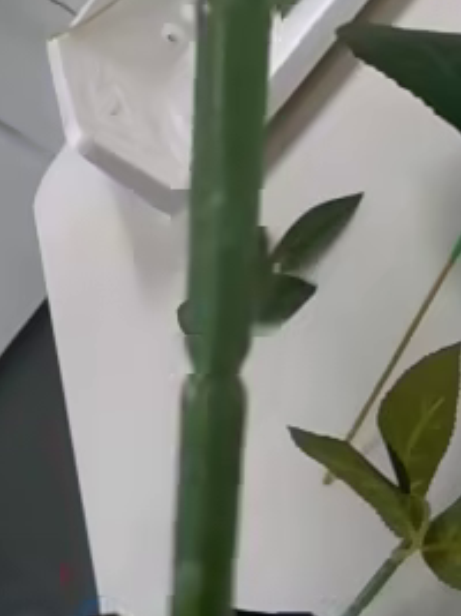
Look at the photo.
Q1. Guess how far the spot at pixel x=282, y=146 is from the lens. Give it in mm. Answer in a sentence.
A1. The z-distance from the camera to the spot at pixel x=282, y=146 is 651 millimetres.

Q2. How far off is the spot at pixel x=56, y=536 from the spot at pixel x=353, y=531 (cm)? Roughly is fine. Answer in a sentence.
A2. The actual distance between the spot at pixel x=353, y=531 and the spot at pixel x=56, y=536 is close to 202 centimetres.

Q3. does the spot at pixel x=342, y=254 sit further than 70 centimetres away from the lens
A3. No.

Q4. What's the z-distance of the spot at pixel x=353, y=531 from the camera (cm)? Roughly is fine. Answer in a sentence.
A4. From the viewpoint of this photo, the spot at pixel x=353, y=531 is 44 centimetres away.

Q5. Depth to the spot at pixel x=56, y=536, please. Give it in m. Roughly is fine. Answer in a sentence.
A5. The spot at pixel x=56, y=536 is at a depth of 2.34 metres.

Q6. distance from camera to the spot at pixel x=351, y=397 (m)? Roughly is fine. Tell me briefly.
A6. The depth of the spot at pixel x=351, y=397 is 0.48 metres.

